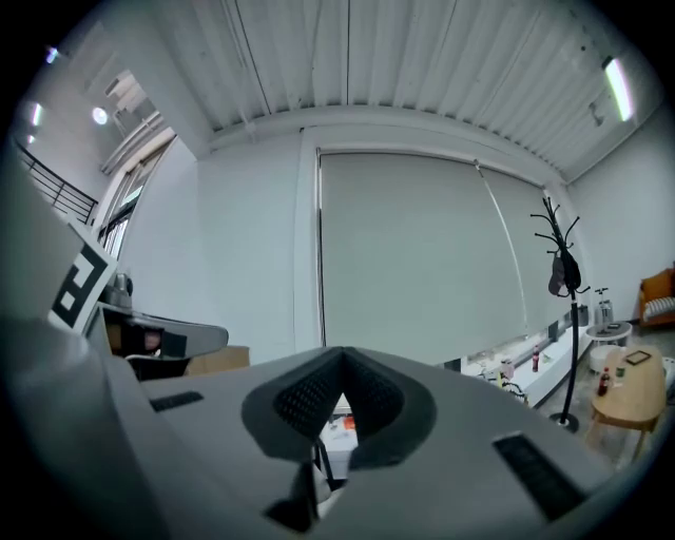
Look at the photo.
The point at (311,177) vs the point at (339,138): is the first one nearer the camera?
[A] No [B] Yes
B
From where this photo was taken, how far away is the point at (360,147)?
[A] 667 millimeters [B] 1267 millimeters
B
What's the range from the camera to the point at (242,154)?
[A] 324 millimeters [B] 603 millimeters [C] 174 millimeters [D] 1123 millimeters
D
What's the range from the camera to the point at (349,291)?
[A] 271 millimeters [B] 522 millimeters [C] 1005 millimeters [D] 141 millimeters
C
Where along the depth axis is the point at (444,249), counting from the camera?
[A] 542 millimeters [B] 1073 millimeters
B
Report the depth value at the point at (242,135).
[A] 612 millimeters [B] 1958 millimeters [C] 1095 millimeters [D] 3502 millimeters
C
